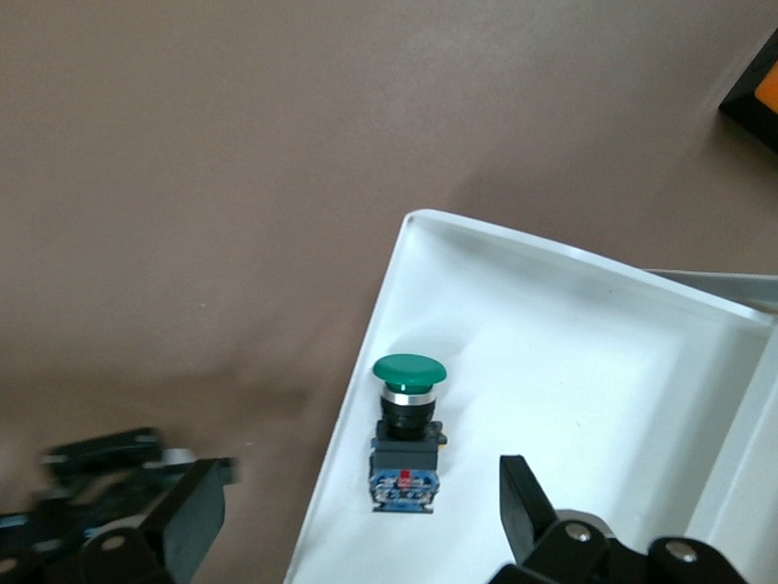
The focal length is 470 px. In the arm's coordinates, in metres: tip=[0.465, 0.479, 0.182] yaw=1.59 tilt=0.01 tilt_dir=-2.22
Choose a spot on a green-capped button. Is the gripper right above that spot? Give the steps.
Green-capped button: at (409, 374)
Going straight down, the gripper lands at: (371, 385)
Error right in the picture ≈ 0.019 m
Error up in the picture ≈ 0.014 m
Picture right, in the arm's axes = (cos(yaw), sin(yaw)) = (cos(1.59), sin(1.59)) = (-0.019, 1.000)
Picture up, in the arm's axes = (-sin(yaw), cos(yaw)) = (-1.000, -0.019)
Move = error right × picture right + error up × picture up = 0.019 × (-0.019, 1.000) + 0.014 × (-1.000, -0.019) = (-0.014, 0.019) m
Target = tip + move = (0.465, 0.479) + (-0.014, 0.019) = (0.451, 0.498) m
Length of the move = √((-0.014)² + 0.019²) = 0.024 m
Lined up (within 0.02 m)? 0.024 ≥ 0.02, so no
